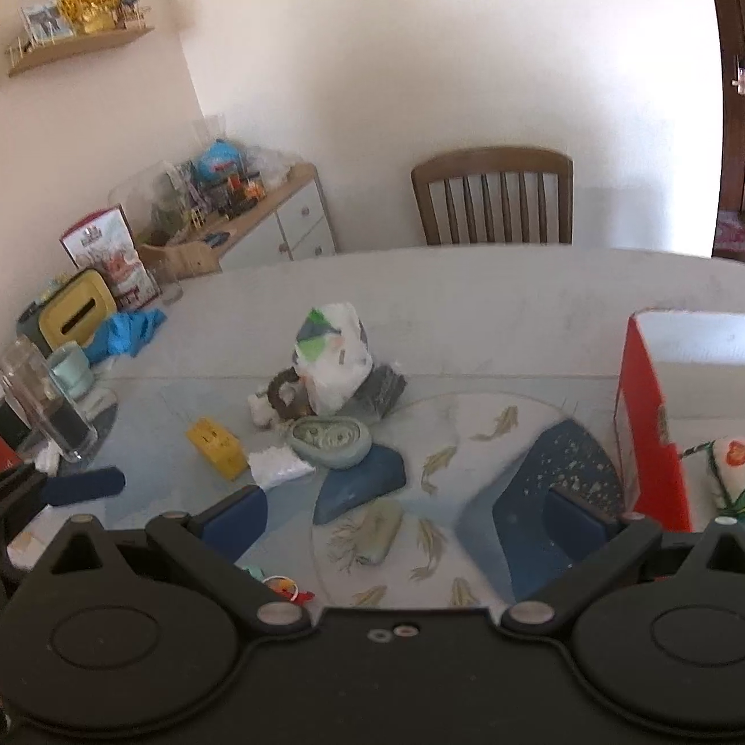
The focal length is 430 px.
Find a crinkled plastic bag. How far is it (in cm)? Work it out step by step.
Position in the image: (334, 363)
Endpoints: (297, 372), (367, 342)
Span in pixels = sqrt((367 - 297)^2 + (372 - 342)^2) = 76 px
True span ≈ 7.0 cm
Depth = focal length * true span / span in pixels = 430 * 7.0 / 76 = 39.6 cm
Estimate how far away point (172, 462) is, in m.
0.408
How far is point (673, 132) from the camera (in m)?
0.886
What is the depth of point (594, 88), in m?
0.873
